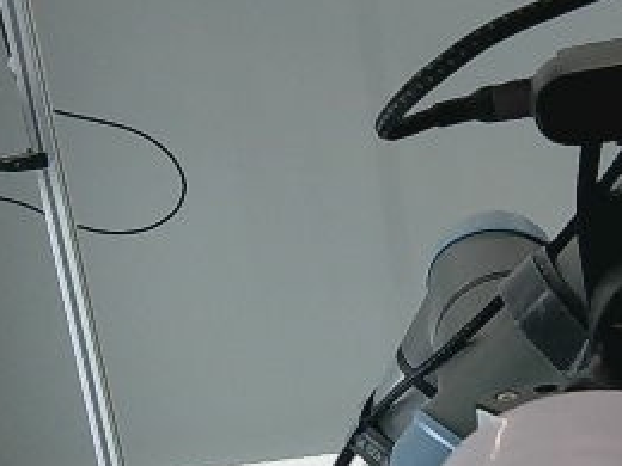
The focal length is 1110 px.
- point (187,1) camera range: 2.26 m.
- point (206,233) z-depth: 2.37 m.
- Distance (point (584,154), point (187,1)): 2.01 m.
